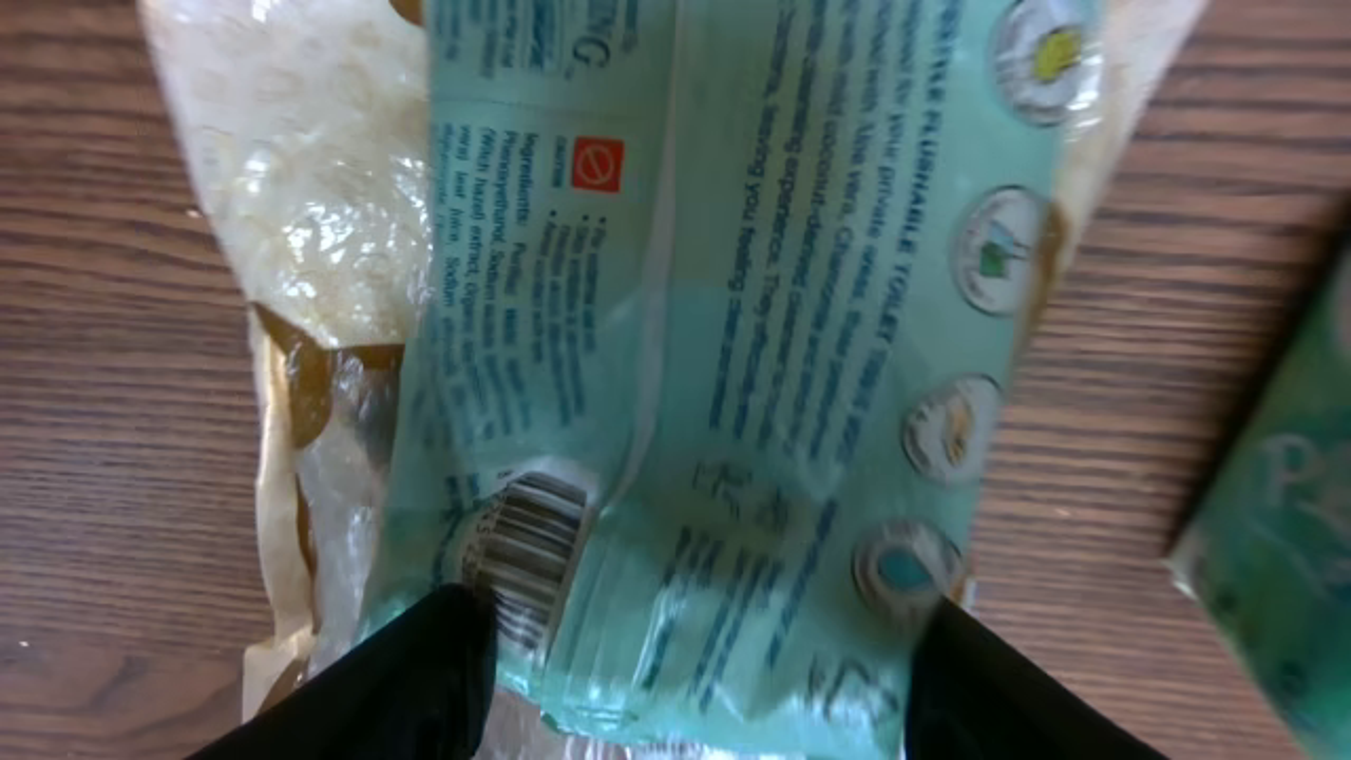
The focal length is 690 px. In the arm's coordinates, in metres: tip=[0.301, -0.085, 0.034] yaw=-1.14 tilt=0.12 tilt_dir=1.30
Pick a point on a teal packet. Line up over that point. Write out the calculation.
Teal packet: pixel (1259, 562)
Going straight down, the gripper lands at: (670, 623)
Offset right in the image ≈ 0.091 m
Offset up in the image ≈ 0.002 m
Image right, in the arm's axes = (cos(yaw), sin(yaw)) = (cos(-1.14), sin(-1.14)) = (0.418, -0.909)
Image up, in the arm's axes = (-sin(yaw), cos(yaw)) = (0.909, 0.418)
Move = offset right × image right + offset up × image up = 0.091 × (0.418, -0.909) + 0.002 × (0.909, 0.418) = (0.040, -0.082) m
New position = tip + move = (0.301, -0.085) + (0.040, -0.082) = (0.341, -0.167) m
Length of the move = √(0.040² + (-0.082)²) = 0.091 m
Already lined up (within 0.02 m)? 0.091 ≥ 0.02, so no
